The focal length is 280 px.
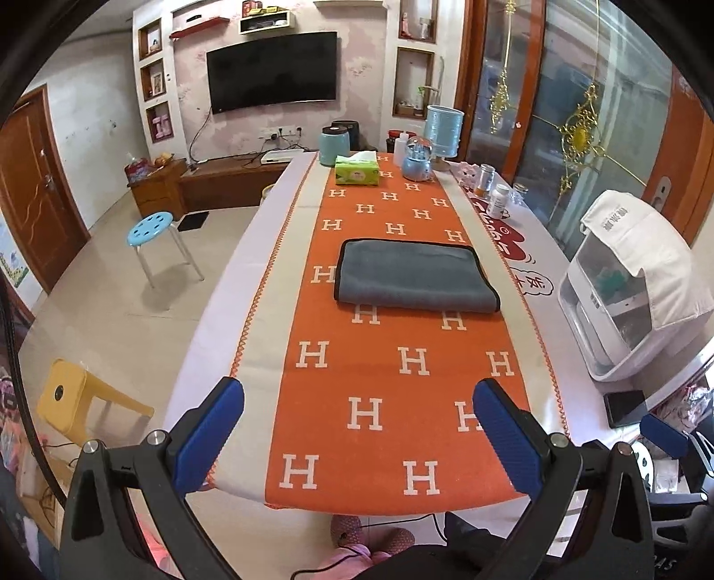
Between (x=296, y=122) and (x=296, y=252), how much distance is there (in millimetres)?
2024

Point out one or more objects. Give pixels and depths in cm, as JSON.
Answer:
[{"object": "grey towel", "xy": [415, 277], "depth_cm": 50.0}, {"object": "orange H-patterned runner", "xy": [393, 379], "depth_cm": 37.7}, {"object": "green tissue box", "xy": [357, 172], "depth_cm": 75.5}]

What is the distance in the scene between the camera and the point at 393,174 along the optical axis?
2.837 ft

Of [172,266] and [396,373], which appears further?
[172,266]

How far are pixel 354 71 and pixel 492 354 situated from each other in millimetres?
2276

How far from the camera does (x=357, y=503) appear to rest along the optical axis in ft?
0.86

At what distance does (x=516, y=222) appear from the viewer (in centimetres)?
71.3

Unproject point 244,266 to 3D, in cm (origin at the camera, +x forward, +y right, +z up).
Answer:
(52.9, -22.8, 7.5)

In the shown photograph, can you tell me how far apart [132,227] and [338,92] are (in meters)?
2.35

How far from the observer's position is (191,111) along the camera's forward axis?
170.5 centimetres

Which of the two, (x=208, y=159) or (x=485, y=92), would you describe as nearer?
(x=485, y=92)

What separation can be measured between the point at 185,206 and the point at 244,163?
27.87 inches

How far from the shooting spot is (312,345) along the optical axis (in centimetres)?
41.1

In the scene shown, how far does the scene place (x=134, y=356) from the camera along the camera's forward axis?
116.4 centimetres

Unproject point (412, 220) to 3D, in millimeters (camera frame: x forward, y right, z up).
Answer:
(662, 144, 208)

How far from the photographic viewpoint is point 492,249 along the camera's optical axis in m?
0.60

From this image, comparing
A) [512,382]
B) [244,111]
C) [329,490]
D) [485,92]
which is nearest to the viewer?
[329,490]

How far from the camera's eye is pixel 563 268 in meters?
0.58
